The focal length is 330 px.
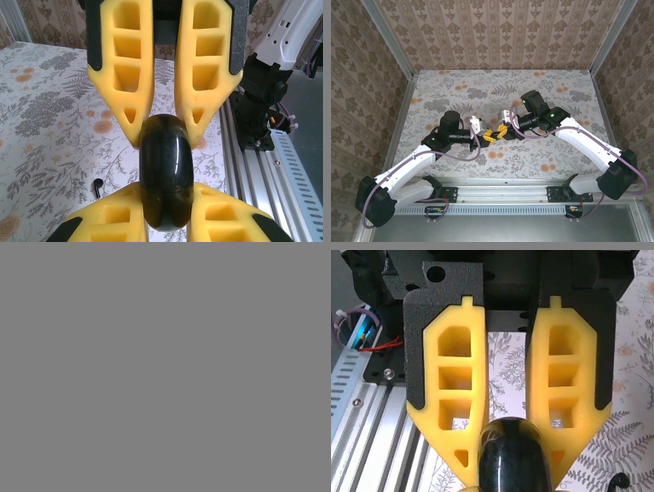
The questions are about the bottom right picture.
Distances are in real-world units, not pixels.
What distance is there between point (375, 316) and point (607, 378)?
453mm

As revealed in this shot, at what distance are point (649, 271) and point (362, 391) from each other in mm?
450

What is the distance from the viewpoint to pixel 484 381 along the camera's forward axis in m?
0.11

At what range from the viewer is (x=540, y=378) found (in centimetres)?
10.7

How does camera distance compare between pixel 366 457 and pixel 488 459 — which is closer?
pixel 488 459

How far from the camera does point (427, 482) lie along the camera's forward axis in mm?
345

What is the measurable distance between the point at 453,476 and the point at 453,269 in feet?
0.91

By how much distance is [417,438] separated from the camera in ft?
1.25

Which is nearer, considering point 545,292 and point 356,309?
point 545,292

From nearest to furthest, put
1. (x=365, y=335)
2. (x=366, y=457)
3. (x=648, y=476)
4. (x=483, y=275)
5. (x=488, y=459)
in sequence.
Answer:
(x=488, y=459) < (x=483, y=275) < (x=648, y=476) < (x=366, y=457) < (x=365, y=335)

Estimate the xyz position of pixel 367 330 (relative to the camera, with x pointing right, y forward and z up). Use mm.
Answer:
(-180, 492, 58)

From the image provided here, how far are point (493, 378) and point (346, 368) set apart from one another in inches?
7.65

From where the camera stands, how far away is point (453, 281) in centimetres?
10.9

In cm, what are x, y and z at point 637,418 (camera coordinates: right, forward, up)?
(16.3, 36.2, -5.3)

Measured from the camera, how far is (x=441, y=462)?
35.6 cm

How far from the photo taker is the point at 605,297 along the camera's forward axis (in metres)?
0.11

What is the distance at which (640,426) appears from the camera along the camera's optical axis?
356 mm

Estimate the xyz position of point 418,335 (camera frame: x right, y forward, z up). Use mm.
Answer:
(-23, 108, 11)

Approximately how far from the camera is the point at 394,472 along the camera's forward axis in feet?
1.17

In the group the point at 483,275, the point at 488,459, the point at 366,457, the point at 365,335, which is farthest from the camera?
the point at 365,335

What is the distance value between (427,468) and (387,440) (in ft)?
0.20

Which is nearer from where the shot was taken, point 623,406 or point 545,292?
point 545,292

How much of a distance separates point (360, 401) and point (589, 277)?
1.198ft
